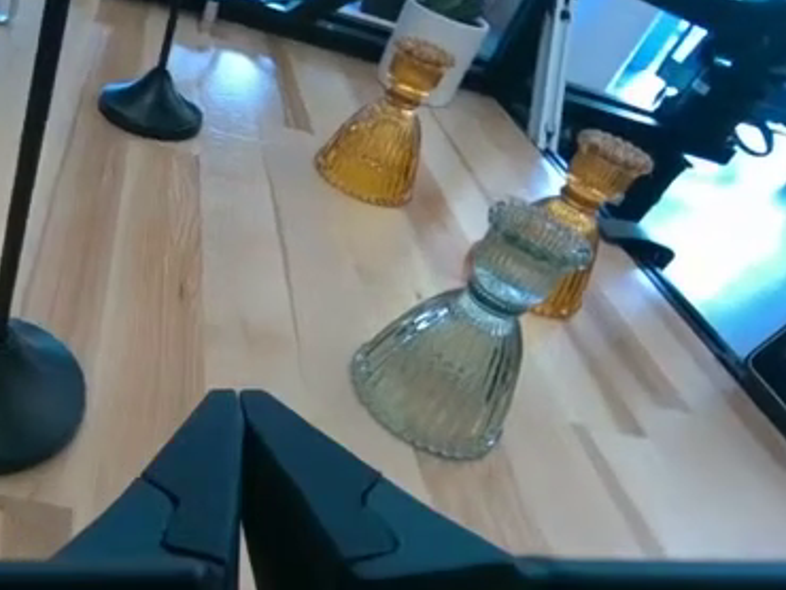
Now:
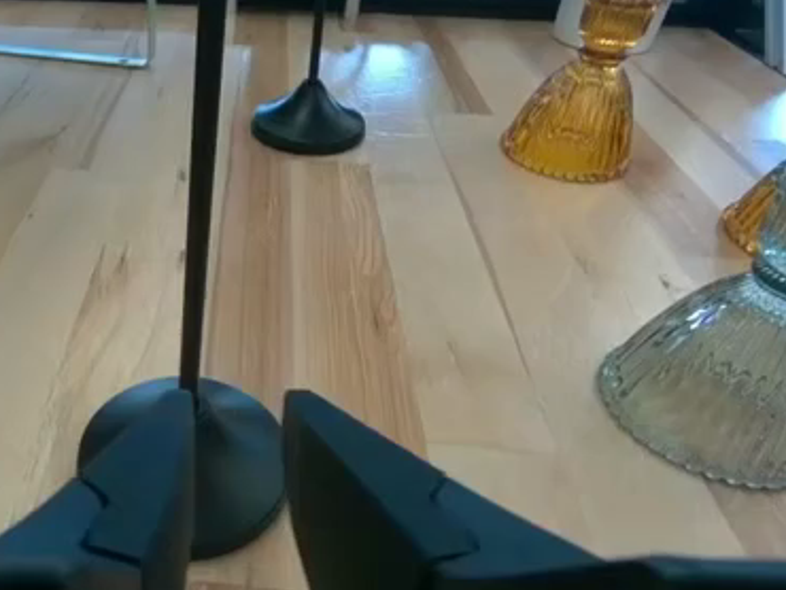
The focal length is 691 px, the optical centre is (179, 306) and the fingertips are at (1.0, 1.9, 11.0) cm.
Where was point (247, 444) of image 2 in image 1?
[49, 378]
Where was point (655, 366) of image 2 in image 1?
[392, 354]
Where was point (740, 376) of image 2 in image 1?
[447, 367]
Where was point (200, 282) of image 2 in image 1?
[22, 228]
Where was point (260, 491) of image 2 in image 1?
[55, 419]
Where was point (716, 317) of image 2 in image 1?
[439, 319]
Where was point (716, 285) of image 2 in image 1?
[444, 295]
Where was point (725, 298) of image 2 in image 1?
[447, 305]
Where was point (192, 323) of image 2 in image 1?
[11, 258]
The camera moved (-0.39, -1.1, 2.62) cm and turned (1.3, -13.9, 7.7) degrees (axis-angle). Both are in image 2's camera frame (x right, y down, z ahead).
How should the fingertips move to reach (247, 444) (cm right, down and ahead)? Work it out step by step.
Same point in image 1: (49, 378)
Lens distortion: small
Without the rotation = (49, 378) rotated by (-1.3, 13.9, -7.7) degrees = (229, 398)
Disparity in y = 398 − 444 = -46 px
Pixels from centre = 398 − 306 = 92 px
Depth = (focal length × move down − pixels from centre × move ahead) ÷ disparity = (691 × (-1.1) − 92 × 2.62) ÷ (-46) = (-760.1 − 241.04) ÷ (-46) = -1001.14 ÷ (-46) = 21.8 cm
Right of the camera = (x − centre x) × depth ÷ focal length = (247 − 179) × 21.8 ÷ 691 = 2.1 cm
Down from the camera = (y − centre y) × depth ÷ focal length = (444 − 306) × 21.8 ÷ 691 = 4.4 cm
Offset = (right, down, depth) − fingertips = (2.1, 4.4, 21.8) − (1.0, 1.9, 11.0) = (1.1, 2.5, 10.8) cm
Between the fingers? no
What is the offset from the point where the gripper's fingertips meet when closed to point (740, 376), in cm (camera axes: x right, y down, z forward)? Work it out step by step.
Same point in image 1: (447, 367)
Lens distortion: too large to triangulate
Depth by eye ≈ 22.0 cm
Right of the camera ≈ 18.2 cm
Down from the camera ≈ 2.3 cm
Offset = (right, down, depth) − fingertips = (18.2, 2.3, 22.0) − (1.0, 1.9, 11.0) = (17.2, 0.4, 11.0) cm
Between the fingers? no
